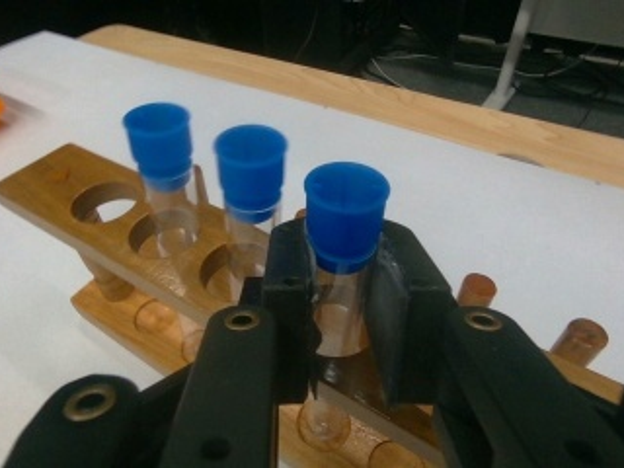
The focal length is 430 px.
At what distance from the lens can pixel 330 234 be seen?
0.069m

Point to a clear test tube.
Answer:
[338,303]

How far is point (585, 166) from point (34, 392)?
1.222 feet

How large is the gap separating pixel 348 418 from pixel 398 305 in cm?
10.0

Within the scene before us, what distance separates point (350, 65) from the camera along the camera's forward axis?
5.551 ft

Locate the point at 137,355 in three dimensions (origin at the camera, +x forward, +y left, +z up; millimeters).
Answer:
(189, 79, -55)

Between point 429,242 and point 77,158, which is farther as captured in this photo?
point 429,242

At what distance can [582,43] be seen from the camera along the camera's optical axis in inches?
69.12

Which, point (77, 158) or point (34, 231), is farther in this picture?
point (34, 231)

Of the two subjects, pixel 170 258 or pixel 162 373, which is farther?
pixel 162 373

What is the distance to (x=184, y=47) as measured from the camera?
502mm

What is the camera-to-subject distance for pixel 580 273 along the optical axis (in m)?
0.223

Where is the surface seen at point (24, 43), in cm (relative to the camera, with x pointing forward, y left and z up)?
(47.8, 33.6, 22.2)

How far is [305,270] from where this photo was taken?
78 mm

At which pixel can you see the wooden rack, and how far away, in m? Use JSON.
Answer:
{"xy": [69, 190], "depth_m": 0.147}

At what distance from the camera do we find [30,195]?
0.145m

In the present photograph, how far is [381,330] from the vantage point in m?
0.081

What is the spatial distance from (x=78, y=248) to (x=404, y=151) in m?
0.230

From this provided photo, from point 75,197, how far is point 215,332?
0.107 meters
